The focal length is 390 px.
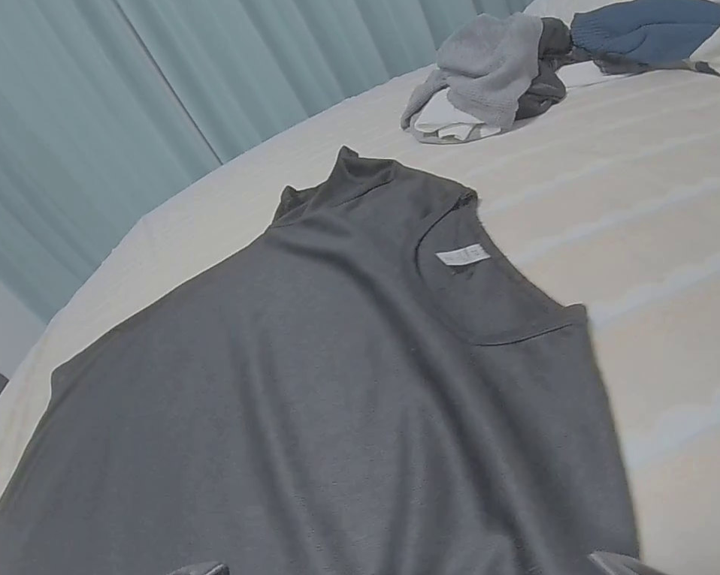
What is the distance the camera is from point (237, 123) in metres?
1.59

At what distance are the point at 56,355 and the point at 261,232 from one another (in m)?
0.51

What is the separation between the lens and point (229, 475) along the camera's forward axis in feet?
0.67

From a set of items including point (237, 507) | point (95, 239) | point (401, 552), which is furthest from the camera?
point (95, 239)

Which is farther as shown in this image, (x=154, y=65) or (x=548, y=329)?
(x=154, y=65)

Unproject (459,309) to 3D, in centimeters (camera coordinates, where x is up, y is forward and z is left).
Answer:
(-1.2, 22.9, -5.9)

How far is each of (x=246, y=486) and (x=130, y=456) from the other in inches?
5.72

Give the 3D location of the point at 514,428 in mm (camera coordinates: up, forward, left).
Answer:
(-58, 148, -65)

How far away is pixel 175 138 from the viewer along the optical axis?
1.61 meters

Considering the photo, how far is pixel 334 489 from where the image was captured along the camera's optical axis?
0.17m

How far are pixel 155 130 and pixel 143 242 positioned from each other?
0.86 metres

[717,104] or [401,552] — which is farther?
[717,104]

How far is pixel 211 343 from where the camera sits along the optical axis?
1.107 feet

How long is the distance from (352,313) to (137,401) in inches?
8.84

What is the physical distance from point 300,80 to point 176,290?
130.0 centimetres

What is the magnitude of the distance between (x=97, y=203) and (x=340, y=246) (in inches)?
76.09

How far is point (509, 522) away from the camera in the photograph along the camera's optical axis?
0.12 meters

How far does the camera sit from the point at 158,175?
5.563 feet

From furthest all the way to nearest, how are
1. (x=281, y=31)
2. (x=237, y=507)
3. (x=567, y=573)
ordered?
1. (x=281, y=31)
2. (x=237, y=507)
3. (x=567, y=573)

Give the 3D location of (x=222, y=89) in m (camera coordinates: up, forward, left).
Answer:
(0.813, 1.512, 0.555)

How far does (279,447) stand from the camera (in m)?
0.20

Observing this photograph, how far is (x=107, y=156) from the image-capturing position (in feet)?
5.36

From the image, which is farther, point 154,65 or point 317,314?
point 154,65
